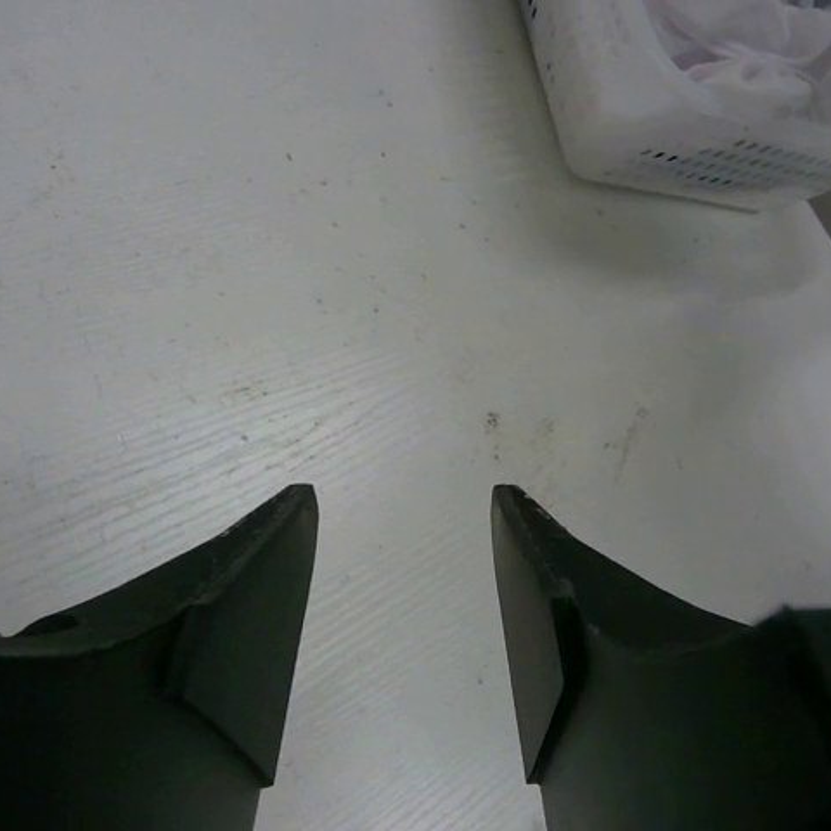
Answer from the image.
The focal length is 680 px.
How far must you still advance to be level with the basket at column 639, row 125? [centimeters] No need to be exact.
Still 26 centimeters.
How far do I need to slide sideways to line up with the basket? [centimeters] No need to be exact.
12 centimeters right, more or less.
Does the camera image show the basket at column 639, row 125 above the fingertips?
Yes.
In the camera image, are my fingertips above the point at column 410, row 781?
Yes.
